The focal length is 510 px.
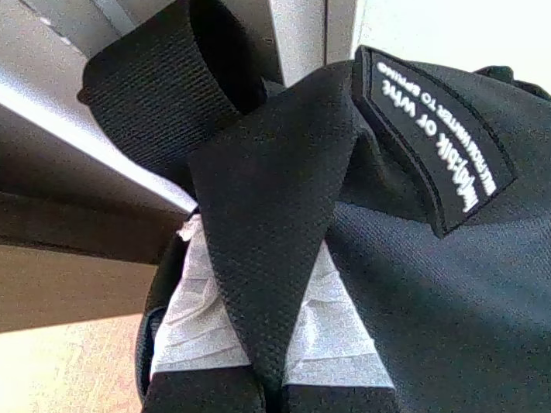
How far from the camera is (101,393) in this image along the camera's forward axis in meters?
0.636

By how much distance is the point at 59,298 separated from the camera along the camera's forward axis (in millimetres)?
259

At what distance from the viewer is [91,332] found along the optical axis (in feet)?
2.142

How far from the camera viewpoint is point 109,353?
2.116ft
